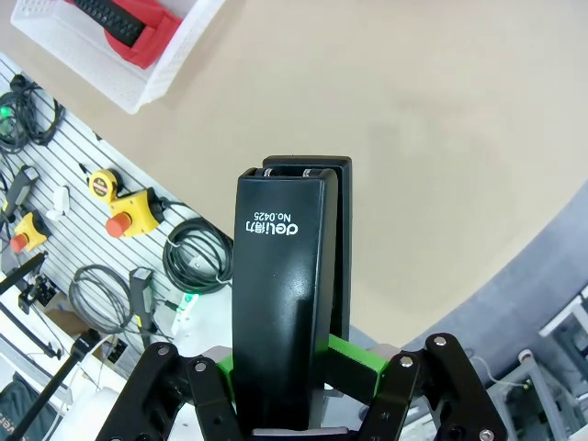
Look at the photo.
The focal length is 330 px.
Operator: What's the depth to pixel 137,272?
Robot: 0.654 m
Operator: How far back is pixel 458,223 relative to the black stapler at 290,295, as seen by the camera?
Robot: 0.309 m
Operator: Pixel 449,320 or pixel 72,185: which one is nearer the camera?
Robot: pixel 72,185
